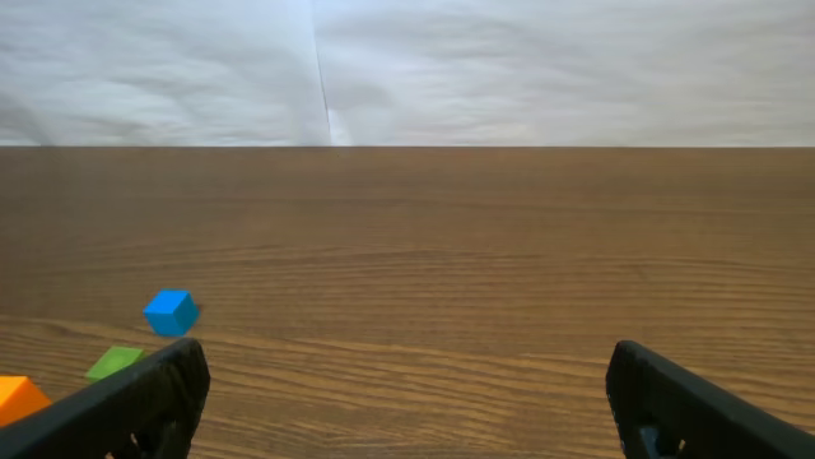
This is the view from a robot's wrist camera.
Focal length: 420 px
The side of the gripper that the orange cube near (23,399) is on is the left.
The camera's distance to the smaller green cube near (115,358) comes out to 29 cm.
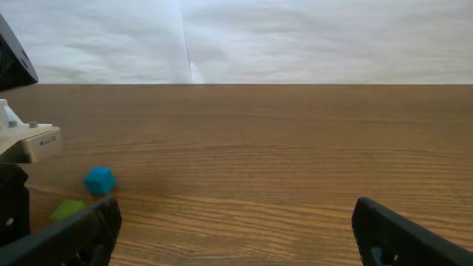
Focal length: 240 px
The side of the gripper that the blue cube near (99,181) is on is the left.
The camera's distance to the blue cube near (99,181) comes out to 33 cm.
